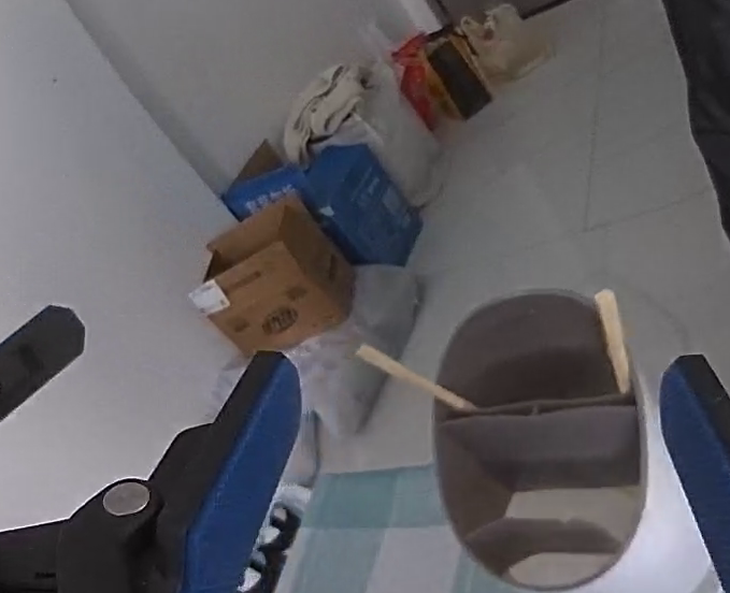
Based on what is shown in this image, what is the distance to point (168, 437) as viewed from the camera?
1.273 metres

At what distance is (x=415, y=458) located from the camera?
1.120 metres

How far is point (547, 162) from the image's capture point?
1.513 m

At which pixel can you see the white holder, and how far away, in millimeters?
[572, 476], 302 millimeters

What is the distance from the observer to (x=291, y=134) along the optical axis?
160.5cm

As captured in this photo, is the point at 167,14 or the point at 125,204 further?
the point at 167,14

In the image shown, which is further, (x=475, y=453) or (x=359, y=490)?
(x=359, y=490)

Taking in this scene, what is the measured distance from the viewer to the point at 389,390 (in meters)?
1.289

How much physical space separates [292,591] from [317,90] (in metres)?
1.319

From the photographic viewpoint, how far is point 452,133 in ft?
6.329

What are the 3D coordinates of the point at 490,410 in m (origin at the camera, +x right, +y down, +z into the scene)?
(0.056, 0.054, 0.300)

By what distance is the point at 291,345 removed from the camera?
1.358 m

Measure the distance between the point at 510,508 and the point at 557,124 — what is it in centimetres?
146.1

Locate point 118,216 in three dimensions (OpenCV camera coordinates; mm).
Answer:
(-509, -147, 1292)

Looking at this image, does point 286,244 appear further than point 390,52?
No

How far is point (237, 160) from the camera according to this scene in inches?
63.66

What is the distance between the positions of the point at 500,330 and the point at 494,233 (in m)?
1.172

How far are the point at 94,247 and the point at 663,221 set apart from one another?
3.575 ft
